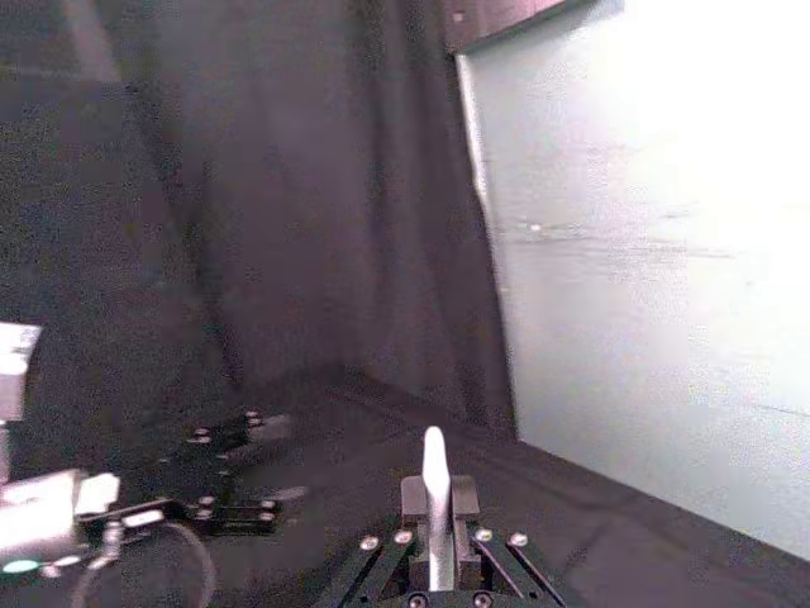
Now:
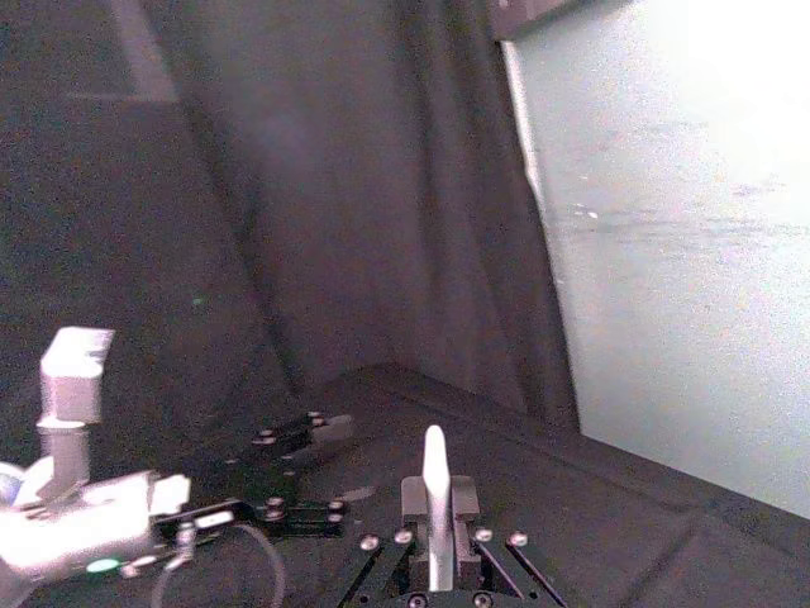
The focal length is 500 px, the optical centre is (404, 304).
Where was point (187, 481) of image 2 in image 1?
[116, 480]
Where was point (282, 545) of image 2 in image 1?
[213, 543]
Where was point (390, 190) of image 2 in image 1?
[342, 191]
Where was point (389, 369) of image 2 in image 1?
[333, 368]
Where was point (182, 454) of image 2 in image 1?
[112, 451]
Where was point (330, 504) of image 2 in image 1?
[263, 503]
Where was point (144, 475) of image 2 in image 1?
[70, 474]
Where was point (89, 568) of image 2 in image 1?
[6, 568]
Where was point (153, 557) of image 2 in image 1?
[77, 558]
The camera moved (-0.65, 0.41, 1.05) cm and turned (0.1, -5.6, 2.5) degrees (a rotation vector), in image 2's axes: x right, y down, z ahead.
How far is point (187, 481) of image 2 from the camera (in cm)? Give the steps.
Same point in image 1: (116, 480)
Lens distortion: small
Corrected for the turn = (116, 480) rotated by (-0.1, 5.6, -2.5) degrees = (185, 483)
Parallax in x = 185 - 187 = -2 px, too small to triangulate
Estimated depth ~ 36.5 cm
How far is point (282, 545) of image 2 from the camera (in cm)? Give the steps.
Same point in image 1: (213, 543)
Lens distortion: small
Corrected for the turn = (213, 543) rotated by (-0.1, 5.6, -2.5) degrees = (277, 544)
Parallax in x = 277 - 282 = -5 px, too small to triangulate
Estimated depth ~ 46.9 cm
